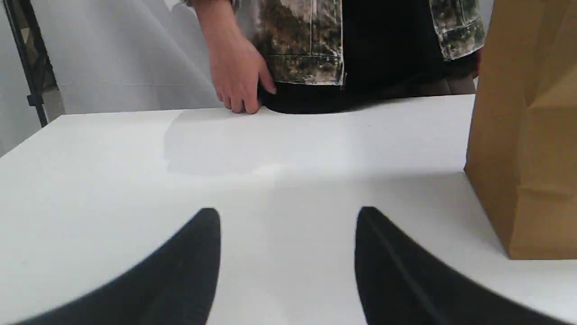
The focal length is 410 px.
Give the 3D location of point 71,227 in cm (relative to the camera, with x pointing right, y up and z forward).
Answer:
(-18.9, -7.8, 36.4)

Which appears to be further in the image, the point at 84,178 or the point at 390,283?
the point at 84,178

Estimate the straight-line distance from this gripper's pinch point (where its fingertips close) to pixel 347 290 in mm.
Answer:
165

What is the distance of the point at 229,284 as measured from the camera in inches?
11.05

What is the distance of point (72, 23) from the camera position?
0.909 m

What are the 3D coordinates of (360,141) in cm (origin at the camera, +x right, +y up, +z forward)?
(8.9, -0.3, 47.0)

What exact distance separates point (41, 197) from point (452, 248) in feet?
1.285

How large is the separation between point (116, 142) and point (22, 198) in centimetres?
13.8

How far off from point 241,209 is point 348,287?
130 mm

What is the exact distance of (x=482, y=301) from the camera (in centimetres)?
7.0

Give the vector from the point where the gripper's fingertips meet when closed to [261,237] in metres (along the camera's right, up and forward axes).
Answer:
(-0.020, -0.049, 0.203)

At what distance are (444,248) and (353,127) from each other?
0.783ft

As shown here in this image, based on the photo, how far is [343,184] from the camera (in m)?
0.387

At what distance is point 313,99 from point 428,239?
31.4 cm

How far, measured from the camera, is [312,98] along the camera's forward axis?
0.580m

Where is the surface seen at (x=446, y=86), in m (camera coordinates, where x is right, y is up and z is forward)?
(0.245, 0.079, 0.615)

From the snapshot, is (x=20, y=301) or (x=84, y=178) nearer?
(x=20, y=301)

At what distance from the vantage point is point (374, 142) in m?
0.464

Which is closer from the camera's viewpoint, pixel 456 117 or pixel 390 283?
pixel 390 283

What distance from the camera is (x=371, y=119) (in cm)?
52.6

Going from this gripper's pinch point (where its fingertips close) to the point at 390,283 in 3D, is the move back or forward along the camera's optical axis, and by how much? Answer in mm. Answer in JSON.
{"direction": "back", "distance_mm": 32}

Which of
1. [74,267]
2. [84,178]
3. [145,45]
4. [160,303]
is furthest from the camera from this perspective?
[145,45]

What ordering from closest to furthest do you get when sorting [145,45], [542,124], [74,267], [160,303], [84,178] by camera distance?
[160,303] → [542,124] → [74,267] → [84,178] → [145,45]

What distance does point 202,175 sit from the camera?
42.9 centimetres

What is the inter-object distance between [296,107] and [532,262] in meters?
0.366

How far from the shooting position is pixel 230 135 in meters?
0.522

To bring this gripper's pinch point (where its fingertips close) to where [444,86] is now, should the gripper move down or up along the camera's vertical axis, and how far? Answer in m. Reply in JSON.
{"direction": "up", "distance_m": 0.108}
